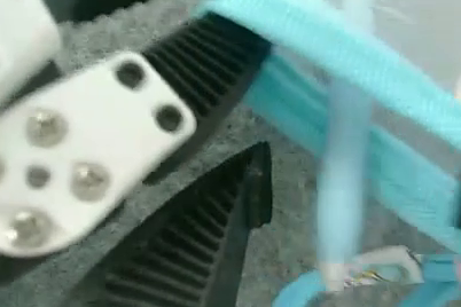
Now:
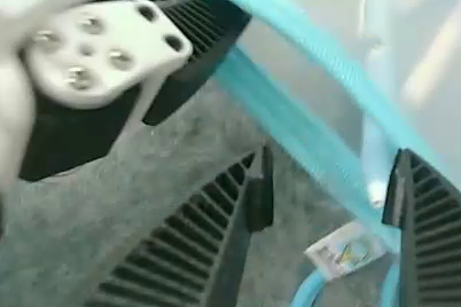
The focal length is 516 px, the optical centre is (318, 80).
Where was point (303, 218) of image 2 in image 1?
[317, 175]
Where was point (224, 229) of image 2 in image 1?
on the gripper
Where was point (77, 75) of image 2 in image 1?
moved
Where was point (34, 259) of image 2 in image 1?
hidden
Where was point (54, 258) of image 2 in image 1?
hidden
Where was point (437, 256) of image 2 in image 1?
on the gripper
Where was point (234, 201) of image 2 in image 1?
on the gripper
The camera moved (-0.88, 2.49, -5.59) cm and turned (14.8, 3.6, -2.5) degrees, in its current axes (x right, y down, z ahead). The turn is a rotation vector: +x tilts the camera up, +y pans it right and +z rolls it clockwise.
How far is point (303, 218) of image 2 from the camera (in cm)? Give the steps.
Same point in image 1: (317, 175)
Lens distortion: small
With the camera's turn undone = (317, 175) rotated by (-14.8, -3.6, 2.5) degrees = (275, 323)
Shift in y = 323 - 218 = 105 px
Pixels from centre = 323 - 80 = 243 px
Depth = (focal length × move down - pixels from centre × move ahead) / shift = (516 × 2.49 - 243 × (-5.59)) / 105 = (1284.84 - (-1358.37)) / 105 = 2643.21 / 105 = 25.2 cm
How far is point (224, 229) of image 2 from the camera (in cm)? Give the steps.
Same point in image 1: it moves with the camera, so can't triangulate
Estimated depth ≈ 9.8 cm
